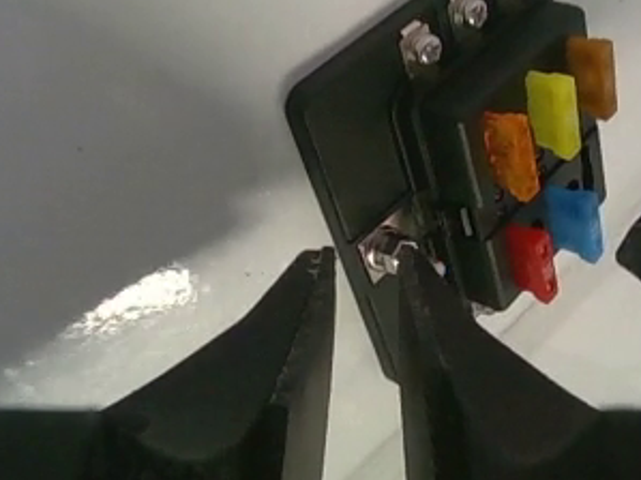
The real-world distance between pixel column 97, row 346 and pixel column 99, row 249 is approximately 1.7 cm.
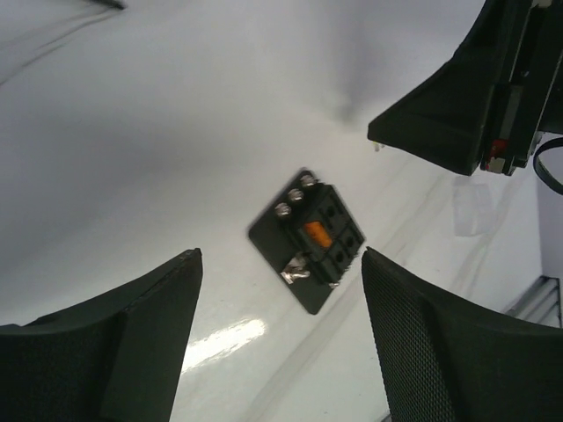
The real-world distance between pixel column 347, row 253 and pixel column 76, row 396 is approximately 20.9 cm.
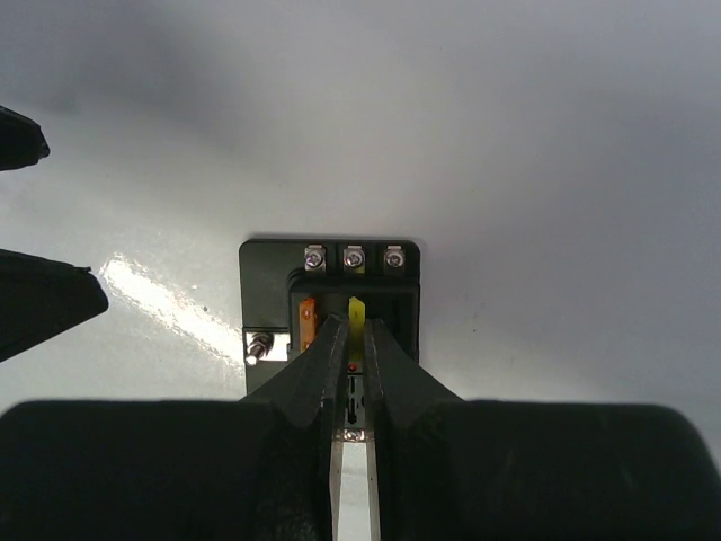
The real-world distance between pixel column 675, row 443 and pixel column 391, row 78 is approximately 15.6 cm.
